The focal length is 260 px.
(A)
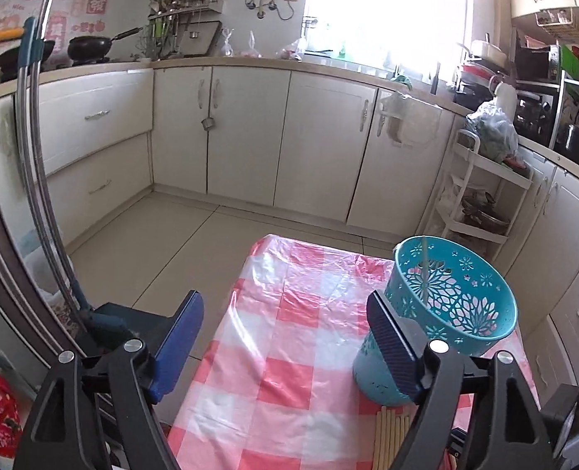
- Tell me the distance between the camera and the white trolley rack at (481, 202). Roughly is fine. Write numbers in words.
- eighty-nine centimetres
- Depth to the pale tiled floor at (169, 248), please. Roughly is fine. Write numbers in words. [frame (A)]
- one hundred two centimetres
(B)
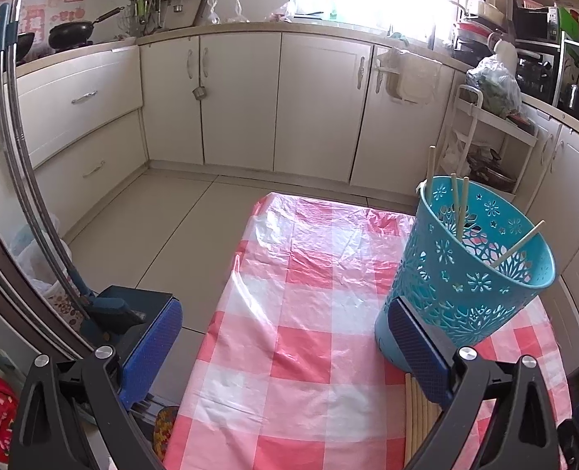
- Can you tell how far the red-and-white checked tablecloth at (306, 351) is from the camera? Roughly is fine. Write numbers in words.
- twenty-three centimetres
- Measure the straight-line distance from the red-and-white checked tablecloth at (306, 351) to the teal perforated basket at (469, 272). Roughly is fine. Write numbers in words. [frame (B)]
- sixteen centimetres
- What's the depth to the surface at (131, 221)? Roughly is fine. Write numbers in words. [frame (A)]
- one hundred twelve centimetres
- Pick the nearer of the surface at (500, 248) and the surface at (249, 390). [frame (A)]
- the surface at (249, 390)
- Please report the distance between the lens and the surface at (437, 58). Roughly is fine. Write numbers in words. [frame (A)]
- one hundred two centimetres
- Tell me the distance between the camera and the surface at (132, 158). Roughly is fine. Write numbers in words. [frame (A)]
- one hundred nine centimetres
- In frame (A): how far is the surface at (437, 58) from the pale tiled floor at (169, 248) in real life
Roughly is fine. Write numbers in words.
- one hundred seventy-four centimetres
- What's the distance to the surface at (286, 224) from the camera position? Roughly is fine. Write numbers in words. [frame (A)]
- one hundred twenty-nine centimetres
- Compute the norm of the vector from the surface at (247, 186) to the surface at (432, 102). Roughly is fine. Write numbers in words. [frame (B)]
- ninety-five centimetres
